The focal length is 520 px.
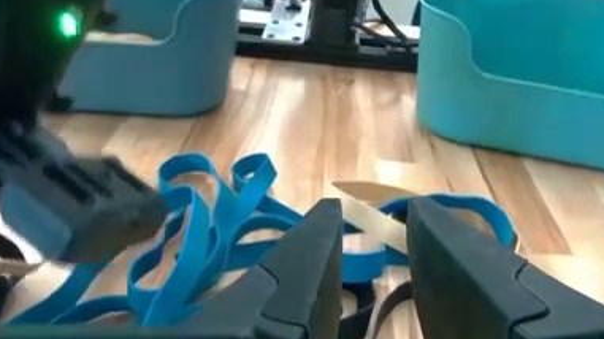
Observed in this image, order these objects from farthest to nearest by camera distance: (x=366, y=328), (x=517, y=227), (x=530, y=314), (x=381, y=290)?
(x=517, y=227) > (x=381, y=290) > (x=366, y=328) > (x=530, y=314)

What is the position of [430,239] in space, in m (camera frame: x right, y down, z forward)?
(0.022, 0.012, 0.086)

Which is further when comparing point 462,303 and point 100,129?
point 100,129

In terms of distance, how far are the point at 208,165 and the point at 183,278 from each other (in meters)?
0.13

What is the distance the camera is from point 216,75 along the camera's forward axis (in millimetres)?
464

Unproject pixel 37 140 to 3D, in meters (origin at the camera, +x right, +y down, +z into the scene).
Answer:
(-0.095, -0.011, 0.190)

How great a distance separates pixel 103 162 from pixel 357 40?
47.0 cm

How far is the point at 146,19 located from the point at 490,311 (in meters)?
0.58

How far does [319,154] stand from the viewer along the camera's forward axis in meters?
0.44

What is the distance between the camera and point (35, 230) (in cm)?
16.3

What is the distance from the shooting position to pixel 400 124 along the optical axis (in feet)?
1.62

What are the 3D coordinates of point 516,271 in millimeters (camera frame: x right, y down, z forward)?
(30, 14, 71)

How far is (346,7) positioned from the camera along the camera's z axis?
0.58 metres

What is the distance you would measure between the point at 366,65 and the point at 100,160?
45.5cm

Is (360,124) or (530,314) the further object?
(360,124)

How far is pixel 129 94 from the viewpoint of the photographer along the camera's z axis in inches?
17.40

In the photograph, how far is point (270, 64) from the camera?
596 millimetres

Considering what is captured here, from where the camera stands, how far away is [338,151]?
44.5cm

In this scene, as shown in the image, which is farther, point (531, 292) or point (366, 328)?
point (366, 328)

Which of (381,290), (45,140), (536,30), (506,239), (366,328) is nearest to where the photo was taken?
(45,140)

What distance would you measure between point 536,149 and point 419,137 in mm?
104

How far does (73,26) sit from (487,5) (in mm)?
485

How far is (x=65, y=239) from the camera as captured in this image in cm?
15.8
